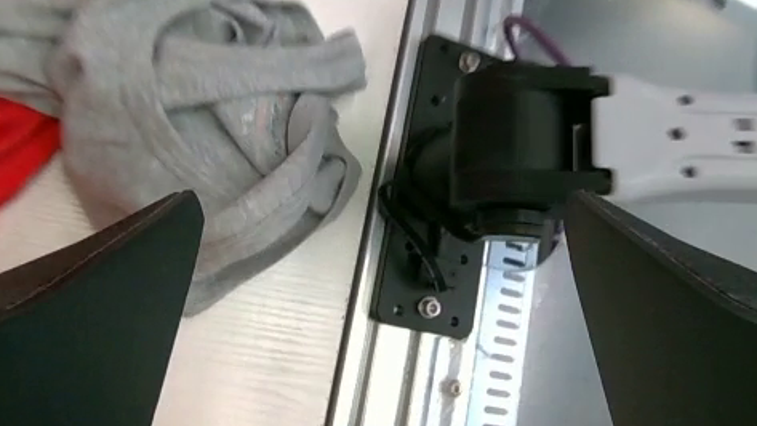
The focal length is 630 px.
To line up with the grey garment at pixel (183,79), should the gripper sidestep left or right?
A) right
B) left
B)

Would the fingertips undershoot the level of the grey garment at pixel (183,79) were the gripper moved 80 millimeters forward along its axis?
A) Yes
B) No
A)

